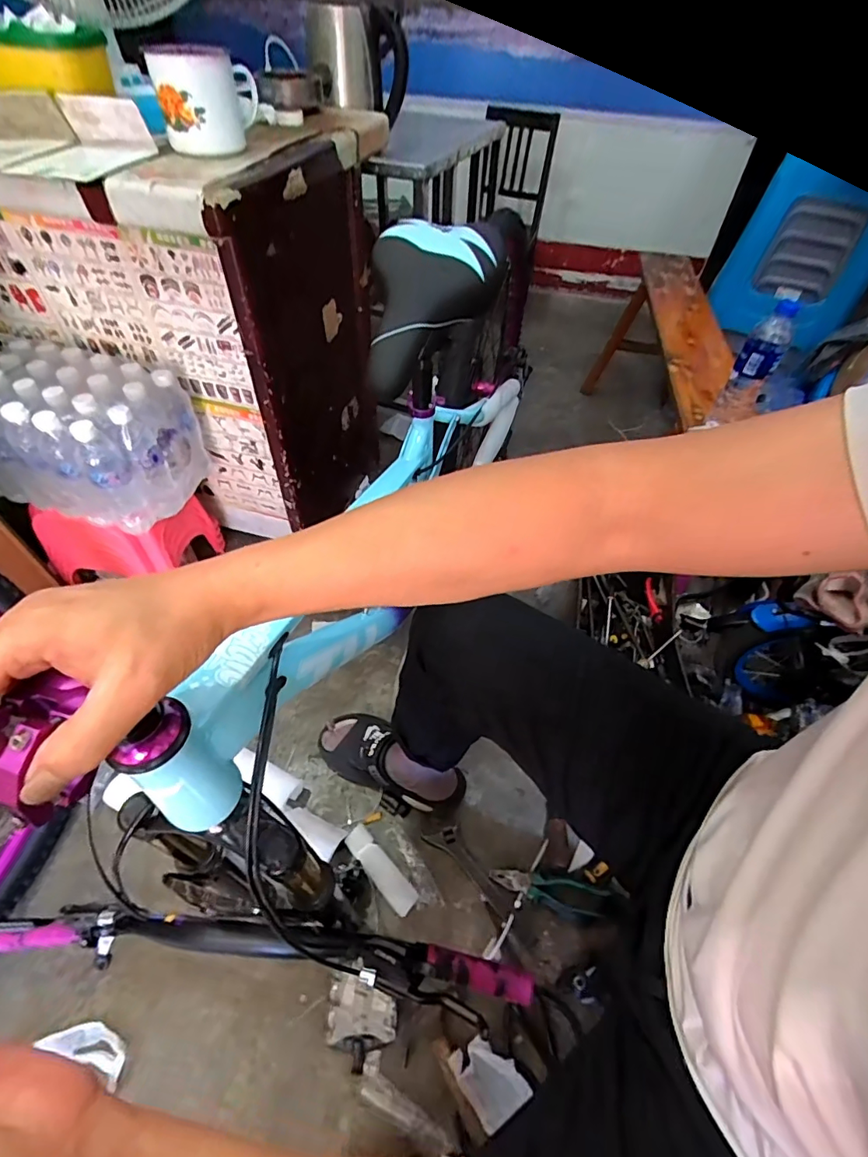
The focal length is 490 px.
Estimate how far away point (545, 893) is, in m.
0.776
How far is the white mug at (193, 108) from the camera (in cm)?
63.1
